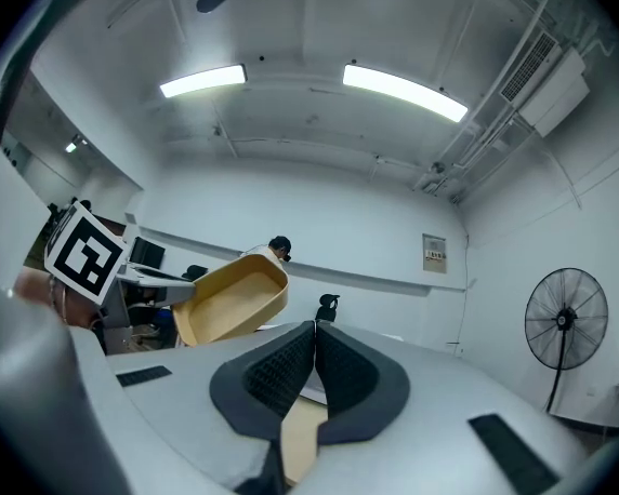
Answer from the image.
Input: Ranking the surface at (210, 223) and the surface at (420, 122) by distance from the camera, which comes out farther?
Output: The surface at (210, 223) is the more distant one.
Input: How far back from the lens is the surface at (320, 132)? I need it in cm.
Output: Approximately 203 centimeters.
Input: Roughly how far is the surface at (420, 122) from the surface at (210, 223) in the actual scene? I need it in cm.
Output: My estimate is 320 centimeters.
